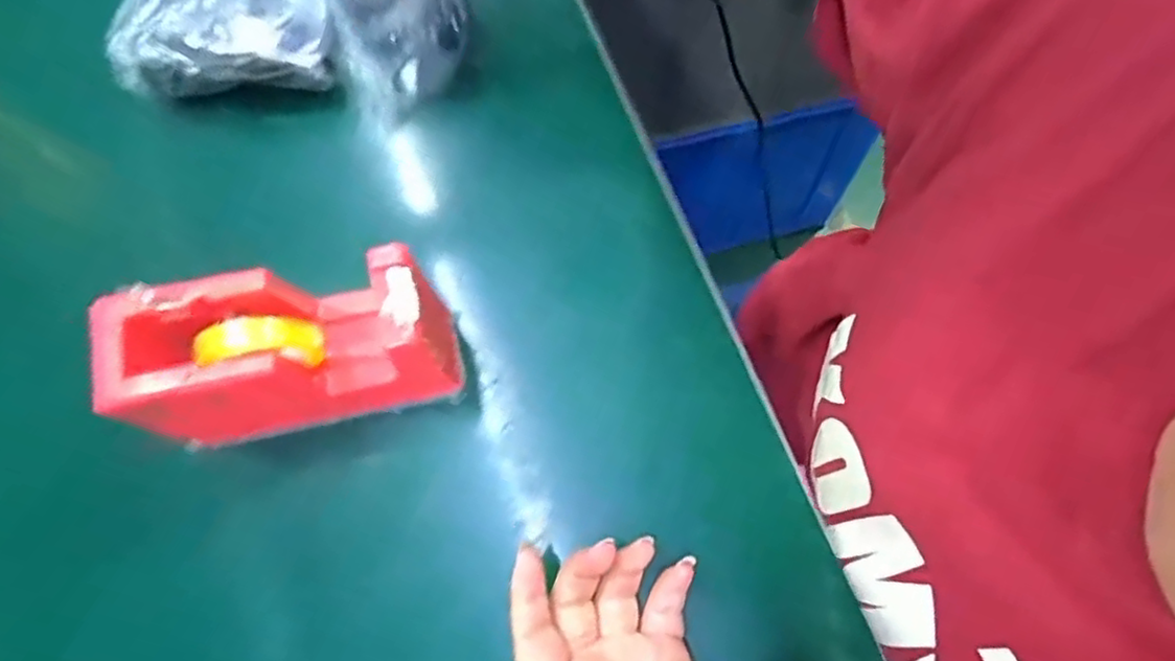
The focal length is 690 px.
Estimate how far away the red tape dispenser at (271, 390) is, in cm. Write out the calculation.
Edge pixels: (89, 381), (451, 319)
Actual size ≈ 16.6 cm
Size in the image = √((451 - 89)² + (381 - 319)²) = 367 px
Distance from the camera = focal length · actual size / size in the image = 690 · 16.6 / 367 = 31.2 cm
